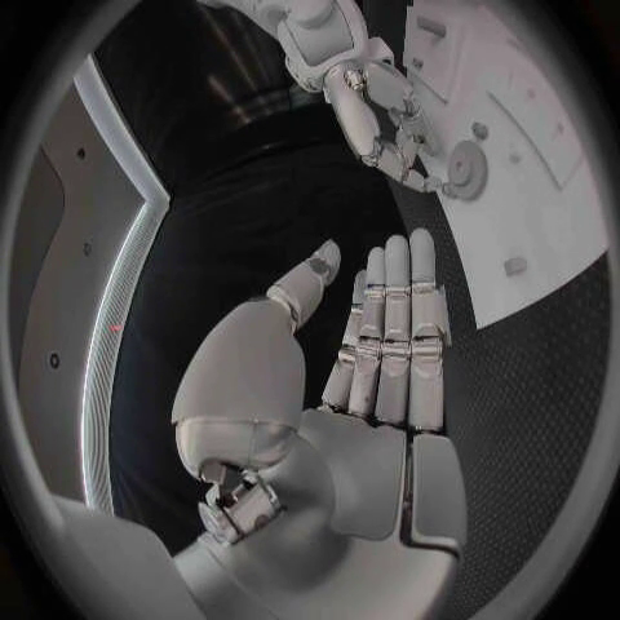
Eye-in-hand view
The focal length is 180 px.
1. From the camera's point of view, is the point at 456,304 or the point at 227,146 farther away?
The point at 227,146.
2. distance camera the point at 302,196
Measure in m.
0.887 m.
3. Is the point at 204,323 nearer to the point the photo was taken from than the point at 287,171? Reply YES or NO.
YES.
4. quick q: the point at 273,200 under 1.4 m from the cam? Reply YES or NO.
YES.
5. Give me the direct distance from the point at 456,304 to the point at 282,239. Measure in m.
0.740 m.
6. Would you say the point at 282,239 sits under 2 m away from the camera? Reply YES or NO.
YES.
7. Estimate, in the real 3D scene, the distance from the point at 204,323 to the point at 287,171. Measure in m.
0.883 m.
